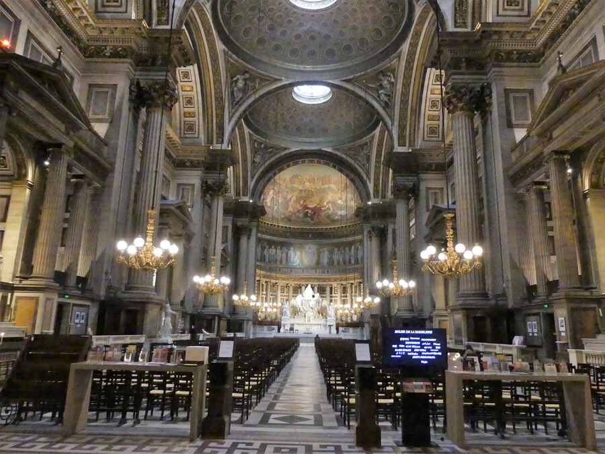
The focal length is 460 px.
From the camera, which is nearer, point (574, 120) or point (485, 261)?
point (574, 120)

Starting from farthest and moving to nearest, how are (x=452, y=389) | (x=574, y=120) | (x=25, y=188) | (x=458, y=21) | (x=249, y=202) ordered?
(x=249, y=202)
(x=458, y=21)
(x=25, y=188)
(x=574, y=120)
(x=452, y=389)

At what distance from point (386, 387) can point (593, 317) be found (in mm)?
6247

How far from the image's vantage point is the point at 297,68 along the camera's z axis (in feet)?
94.6

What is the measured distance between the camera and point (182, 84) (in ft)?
77.8

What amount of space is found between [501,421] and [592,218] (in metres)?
8.88

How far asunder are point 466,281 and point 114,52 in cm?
1370

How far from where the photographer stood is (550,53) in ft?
47.4

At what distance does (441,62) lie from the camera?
15.6m

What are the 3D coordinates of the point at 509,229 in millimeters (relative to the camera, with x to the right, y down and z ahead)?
(6204, 60, 13641)

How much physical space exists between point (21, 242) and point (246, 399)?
8808mm

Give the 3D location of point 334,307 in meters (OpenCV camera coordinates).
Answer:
(2.96, 7.41, 42.22)

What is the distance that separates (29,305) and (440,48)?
14.4 m

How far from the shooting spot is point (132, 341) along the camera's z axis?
13312 millimetres

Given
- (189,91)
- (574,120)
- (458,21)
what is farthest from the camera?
(189,91)

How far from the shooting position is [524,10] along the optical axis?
49.0ft

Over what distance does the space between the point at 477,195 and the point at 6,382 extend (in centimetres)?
1312

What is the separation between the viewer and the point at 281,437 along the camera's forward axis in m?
6.18

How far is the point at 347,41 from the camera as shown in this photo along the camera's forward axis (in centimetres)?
2777

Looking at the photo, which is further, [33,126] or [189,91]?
[189,91]

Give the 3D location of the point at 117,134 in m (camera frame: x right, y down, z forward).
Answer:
(-6.04, -3.00, 14.88)

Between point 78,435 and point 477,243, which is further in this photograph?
point 477,243

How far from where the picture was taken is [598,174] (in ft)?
41.7
